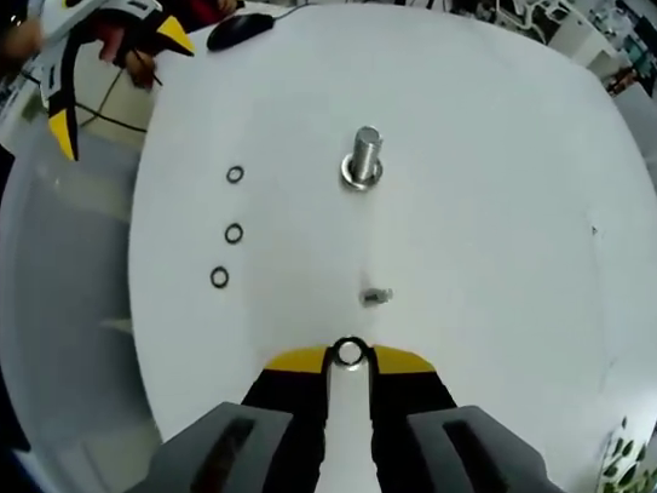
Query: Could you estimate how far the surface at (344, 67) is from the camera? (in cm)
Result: 26.3 cm
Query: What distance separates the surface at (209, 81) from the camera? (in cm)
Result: 26.4 cm
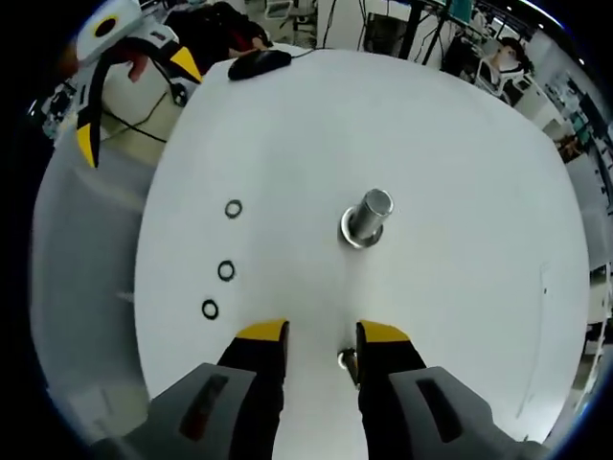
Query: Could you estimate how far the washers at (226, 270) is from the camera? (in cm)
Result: 17.0 cm
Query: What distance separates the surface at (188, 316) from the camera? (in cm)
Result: 15.7 cm
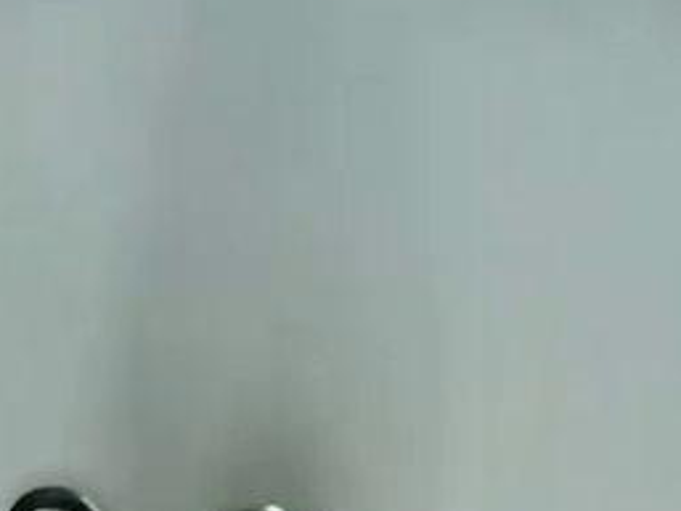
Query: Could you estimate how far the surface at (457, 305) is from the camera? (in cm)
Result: 18.3 cm
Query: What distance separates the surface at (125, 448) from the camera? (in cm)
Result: 15.1 cm
